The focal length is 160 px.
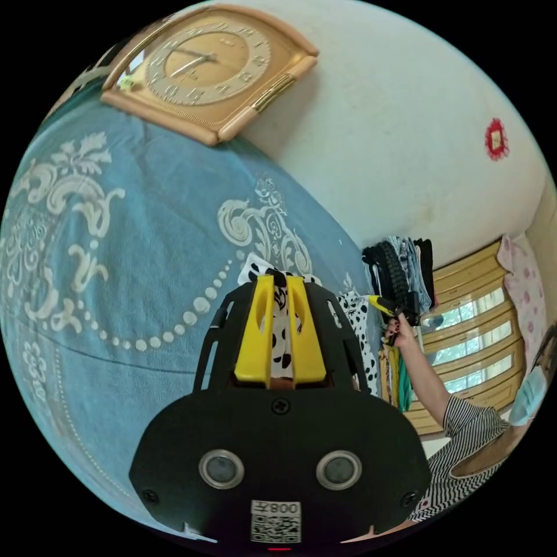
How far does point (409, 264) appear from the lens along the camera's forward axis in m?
0.801

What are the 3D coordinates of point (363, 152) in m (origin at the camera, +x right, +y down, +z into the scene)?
(0.326, -0.521, 0.471)

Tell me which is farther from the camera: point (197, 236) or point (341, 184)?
point (341, 184)

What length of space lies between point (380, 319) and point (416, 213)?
718 mm

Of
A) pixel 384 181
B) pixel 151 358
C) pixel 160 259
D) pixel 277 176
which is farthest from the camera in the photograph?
pixel 384 181

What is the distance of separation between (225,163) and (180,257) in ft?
0.906

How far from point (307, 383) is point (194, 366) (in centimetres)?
16.6

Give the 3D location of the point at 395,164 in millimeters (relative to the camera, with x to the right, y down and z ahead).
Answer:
(506, -529, 497)

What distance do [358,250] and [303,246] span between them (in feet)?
2.366

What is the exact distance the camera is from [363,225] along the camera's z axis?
0.868m

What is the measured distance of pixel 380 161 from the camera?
0.496 metres

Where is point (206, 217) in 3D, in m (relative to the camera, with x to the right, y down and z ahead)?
(-0.126, -0.111, 0.246)

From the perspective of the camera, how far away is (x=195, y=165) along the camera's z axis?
0.821ft

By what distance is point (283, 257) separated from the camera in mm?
368

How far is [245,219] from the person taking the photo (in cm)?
31.5

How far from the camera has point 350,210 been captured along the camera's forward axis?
761mm

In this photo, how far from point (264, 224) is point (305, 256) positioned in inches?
5.86

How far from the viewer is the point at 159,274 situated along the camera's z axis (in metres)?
0.169

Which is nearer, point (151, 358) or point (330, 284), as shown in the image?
point (151, 358)

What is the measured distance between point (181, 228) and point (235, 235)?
0.098 metres

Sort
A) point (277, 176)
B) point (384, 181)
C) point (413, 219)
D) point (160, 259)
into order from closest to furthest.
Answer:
point (160, 259)
point (277, 176)
point (384, 181)
point (413, 219)

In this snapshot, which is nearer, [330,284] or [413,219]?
[330,284]

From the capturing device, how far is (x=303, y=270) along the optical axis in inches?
16.24
